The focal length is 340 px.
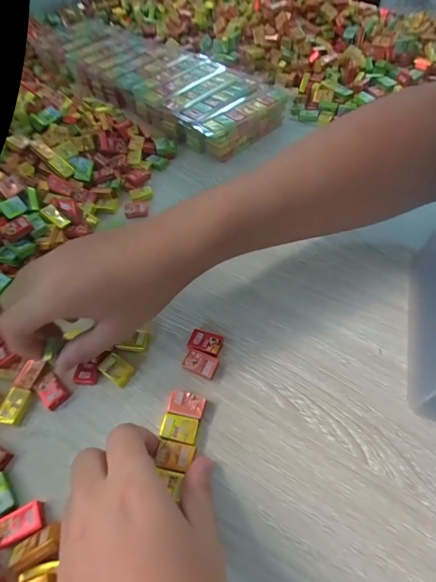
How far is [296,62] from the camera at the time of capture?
544 millimetres

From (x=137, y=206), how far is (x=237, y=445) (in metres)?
0.27

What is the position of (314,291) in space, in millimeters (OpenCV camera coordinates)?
(87, 0, 304)

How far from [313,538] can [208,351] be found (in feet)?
0.45

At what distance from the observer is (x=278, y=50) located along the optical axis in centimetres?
56.7

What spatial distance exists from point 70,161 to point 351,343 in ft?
1.18

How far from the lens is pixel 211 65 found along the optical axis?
0.52m

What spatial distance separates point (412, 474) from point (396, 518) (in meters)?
0.03

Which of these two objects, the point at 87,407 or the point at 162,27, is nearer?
the point at 87,407

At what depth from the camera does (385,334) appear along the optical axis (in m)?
0.27

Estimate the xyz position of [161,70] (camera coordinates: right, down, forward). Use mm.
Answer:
(-87, -342, 521)

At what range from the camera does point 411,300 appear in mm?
285

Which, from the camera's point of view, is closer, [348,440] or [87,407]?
[348,440]

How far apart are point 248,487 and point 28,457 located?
0.16 m

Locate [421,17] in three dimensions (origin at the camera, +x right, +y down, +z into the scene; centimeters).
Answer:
(32.2, -43.2, 53.3)

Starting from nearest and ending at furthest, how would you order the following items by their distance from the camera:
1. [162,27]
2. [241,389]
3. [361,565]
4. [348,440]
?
1. [361,565]
2. [348,440]
3. [241,389]
4. [162,27]

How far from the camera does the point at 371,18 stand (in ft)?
2.07

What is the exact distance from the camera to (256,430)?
9.40 inches

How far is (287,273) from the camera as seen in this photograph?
317mm

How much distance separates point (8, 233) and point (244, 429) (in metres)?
0.27

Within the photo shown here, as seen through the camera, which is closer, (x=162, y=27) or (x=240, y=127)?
(x=240, y=127)

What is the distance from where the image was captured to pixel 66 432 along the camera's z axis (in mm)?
249

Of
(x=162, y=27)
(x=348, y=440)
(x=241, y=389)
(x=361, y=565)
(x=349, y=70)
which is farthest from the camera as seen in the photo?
(x=162, y=27)
